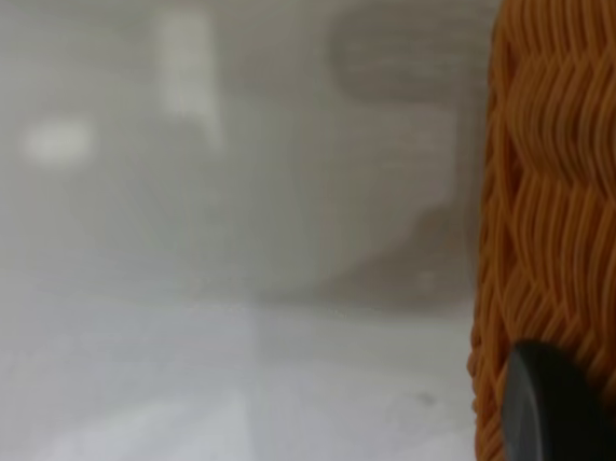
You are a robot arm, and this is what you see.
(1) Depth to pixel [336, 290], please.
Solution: ~0.197 meters
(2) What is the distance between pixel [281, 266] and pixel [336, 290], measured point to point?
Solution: ~0.018 meters
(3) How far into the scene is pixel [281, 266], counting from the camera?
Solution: ~0.192 meters
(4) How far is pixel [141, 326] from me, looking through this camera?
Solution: ~0.180 meters
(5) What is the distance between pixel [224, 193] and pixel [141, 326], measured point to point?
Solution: ~0.043 meters
